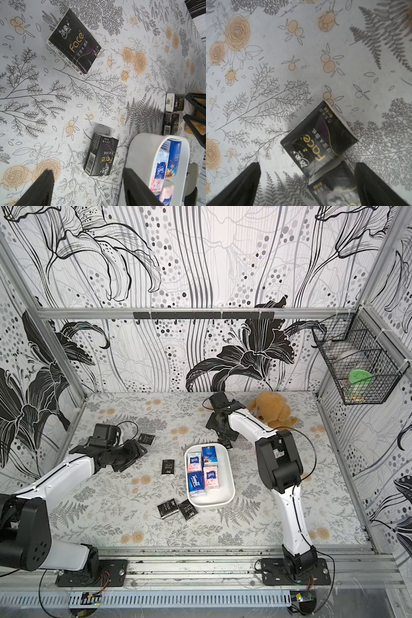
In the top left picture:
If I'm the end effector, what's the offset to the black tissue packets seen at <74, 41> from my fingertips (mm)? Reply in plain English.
Should be 15 millimetres to the left, 89 millimetres up and 109 millimetres forward.
